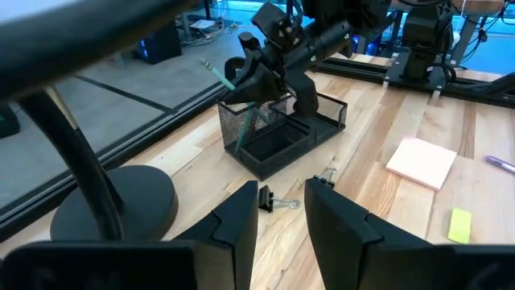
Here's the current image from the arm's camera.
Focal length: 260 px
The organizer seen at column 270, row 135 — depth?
17.3 inches.
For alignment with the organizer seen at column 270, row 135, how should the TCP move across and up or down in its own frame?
Right by 0.3 inches and down by 3.0 inches.
